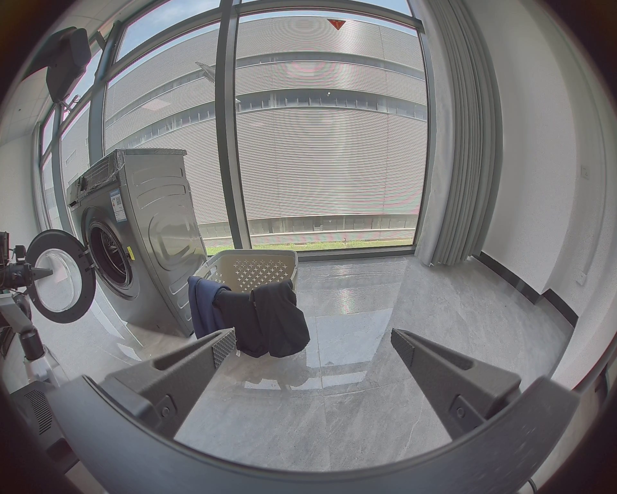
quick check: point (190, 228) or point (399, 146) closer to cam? point (190, 228)
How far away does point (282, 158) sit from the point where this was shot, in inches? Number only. 41.0
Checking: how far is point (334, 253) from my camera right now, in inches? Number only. 51.1
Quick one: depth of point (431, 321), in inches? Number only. 27.2
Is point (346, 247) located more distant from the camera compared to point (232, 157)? yes
